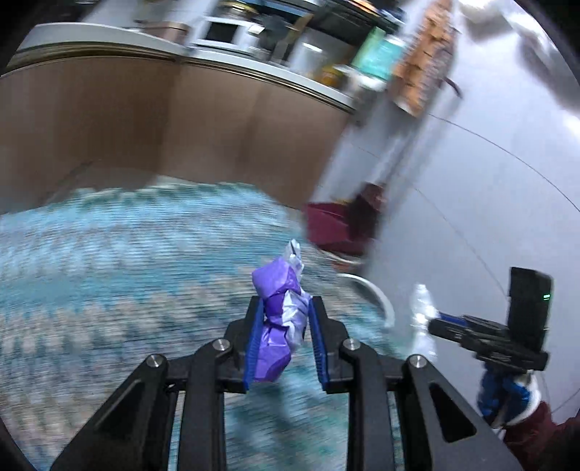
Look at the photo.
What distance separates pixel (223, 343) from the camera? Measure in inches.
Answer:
3.2 inches.
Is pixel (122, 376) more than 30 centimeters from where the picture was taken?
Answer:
No.
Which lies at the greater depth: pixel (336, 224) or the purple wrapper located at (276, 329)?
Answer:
Pixel (336, 224).
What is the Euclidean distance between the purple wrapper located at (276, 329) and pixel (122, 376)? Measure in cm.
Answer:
17.0 centimeters.
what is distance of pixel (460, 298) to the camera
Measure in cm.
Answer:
46.3 centimeters.
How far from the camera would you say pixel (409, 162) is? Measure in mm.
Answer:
757 millimeters.
